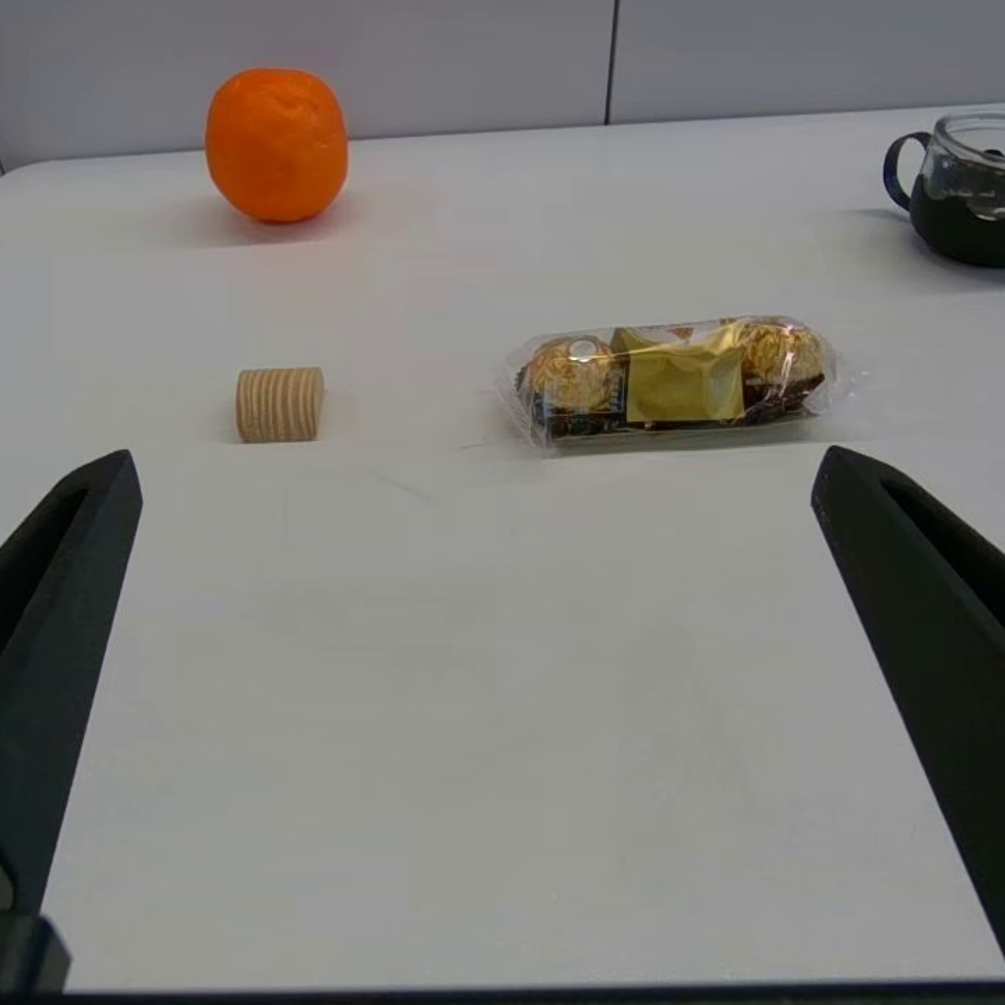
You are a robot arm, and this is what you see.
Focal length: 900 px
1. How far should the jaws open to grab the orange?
0.071 m
